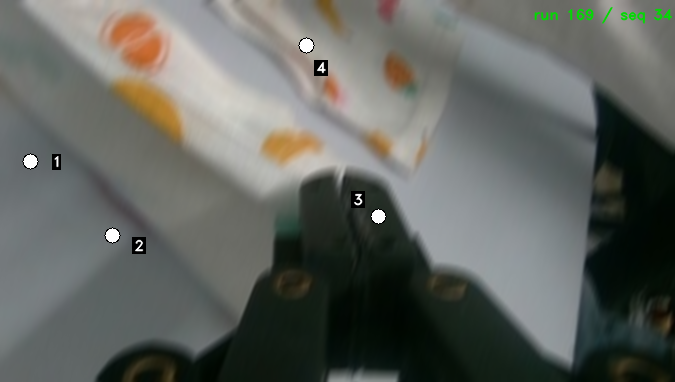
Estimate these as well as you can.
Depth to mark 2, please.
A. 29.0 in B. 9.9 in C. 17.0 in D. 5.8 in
D

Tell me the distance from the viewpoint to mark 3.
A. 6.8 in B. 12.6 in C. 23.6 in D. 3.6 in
D

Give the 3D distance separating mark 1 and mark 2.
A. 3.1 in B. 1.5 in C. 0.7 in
B

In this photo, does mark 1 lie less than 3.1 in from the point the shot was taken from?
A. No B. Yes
A

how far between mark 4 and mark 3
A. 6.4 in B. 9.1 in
A

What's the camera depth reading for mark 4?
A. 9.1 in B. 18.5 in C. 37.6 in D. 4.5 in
A

